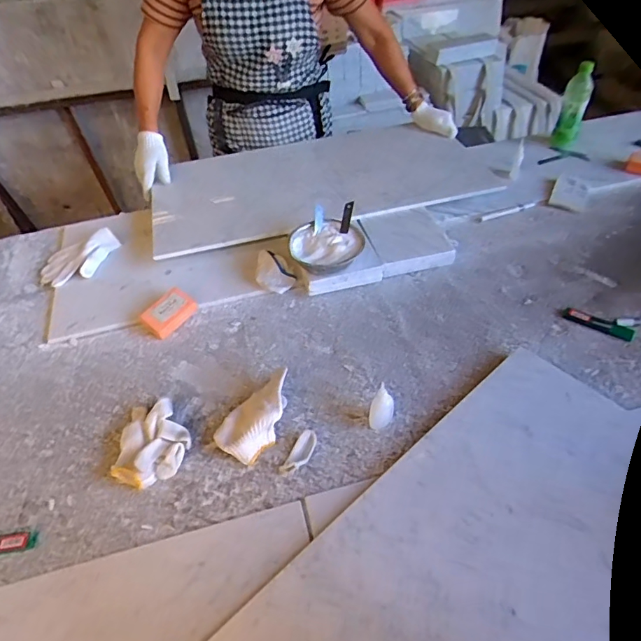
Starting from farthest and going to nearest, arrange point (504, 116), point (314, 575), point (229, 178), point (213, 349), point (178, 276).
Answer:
1. point (504, 116)
2. point (229, 178)
3. point (178, 276)
4. point (213, 349)
5. point (314, 575)

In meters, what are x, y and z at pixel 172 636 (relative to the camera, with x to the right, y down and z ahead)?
(-0.172, 0.367, 0.549)

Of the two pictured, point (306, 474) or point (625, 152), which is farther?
point (625, 152)

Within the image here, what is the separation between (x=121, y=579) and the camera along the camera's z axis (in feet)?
1.945

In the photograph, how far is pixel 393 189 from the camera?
1.032 m

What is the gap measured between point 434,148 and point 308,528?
0.895 m

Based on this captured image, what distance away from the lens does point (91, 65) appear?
162.0 centimetres

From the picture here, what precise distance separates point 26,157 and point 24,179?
4.14 inches

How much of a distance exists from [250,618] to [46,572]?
278 mm

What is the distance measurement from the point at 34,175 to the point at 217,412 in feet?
5.290

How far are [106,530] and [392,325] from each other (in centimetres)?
55.5

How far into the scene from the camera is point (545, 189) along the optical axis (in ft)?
3.588

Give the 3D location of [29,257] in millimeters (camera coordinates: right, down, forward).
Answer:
(-673, -146, 1091)

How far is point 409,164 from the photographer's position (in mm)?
1089

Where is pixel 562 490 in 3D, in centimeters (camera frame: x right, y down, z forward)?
(31.9, 22.4, 62.4)

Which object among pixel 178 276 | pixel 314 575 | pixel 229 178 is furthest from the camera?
pixel 229 178

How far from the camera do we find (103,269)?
3.276 ft

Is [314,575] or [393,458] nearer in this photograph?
[314,575]

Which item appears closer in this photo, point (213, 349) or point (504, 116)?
point (213, 349)

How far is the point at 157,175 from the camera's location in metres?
1.122

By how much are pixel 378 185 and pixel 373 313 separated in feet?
1.041

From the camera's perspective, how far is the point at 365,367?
0.808m

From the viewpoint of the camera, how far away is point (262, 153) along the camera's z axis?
3.942 ft
